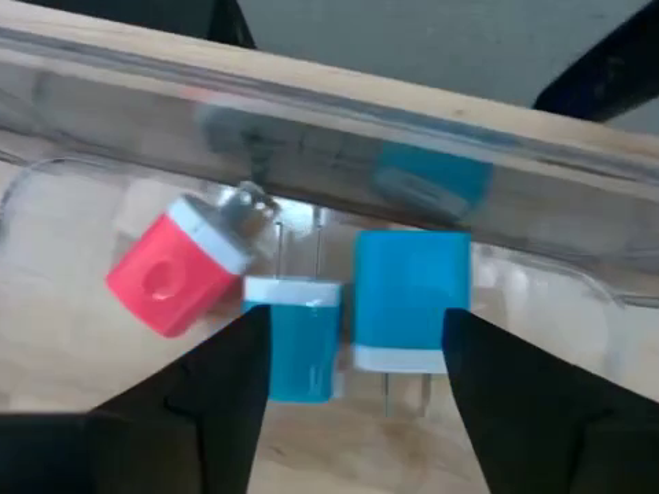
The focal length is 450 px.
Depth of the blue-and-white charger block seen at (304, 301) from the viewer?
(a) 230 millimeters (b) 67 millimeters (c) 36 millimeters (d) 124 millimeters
d
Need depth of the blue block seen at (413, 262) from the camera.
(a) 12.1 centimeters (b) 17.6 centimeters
a
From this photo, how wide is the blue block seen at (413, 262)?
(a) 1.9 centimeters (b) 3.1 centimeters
b
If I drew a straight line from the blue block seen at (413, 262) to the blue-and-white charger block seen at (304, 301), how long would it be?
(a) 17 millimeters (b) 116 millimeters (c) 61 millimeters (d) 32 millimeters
d
